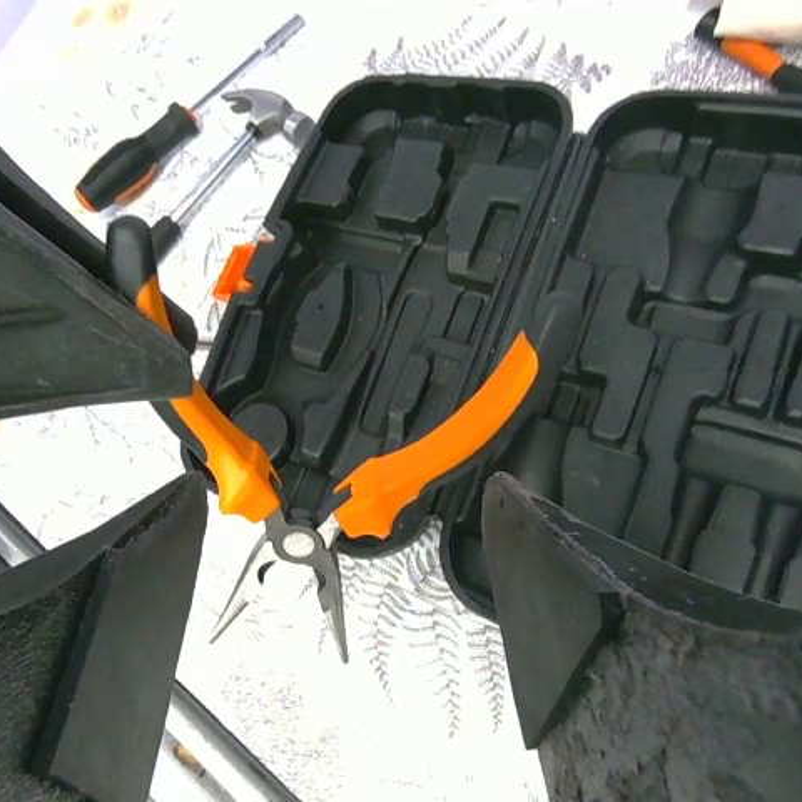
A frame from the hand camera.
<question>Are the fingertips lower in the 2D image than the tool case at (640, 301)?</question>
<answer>yes</answer>
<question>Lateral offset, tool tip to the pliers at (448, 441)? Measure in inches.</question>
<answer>right by 1.2 inches</answer>
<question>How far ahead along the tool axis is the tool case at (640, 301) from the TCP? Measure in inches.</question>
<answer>5.8 inches</answer>
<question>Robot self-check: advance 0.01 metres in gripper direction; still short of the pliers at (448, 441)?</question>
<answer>yes</answer>
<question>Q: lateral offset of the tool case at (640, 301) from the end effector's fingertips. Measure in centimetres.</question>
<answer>right by 13.4 centimetres</answer>
